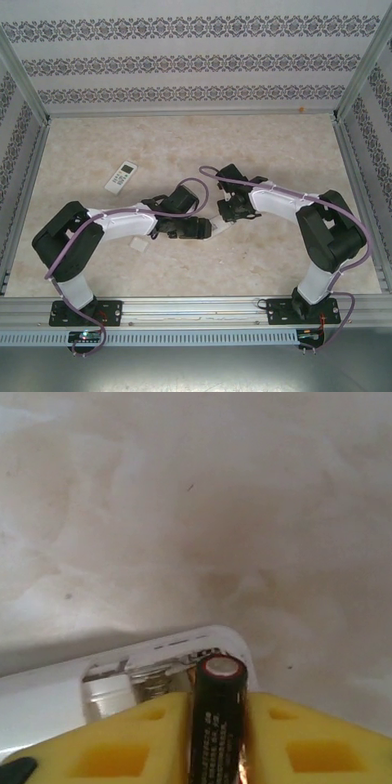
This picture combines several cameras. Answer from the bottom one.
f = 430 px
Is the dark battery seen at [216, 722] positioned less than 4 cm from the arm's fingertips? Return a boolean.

True

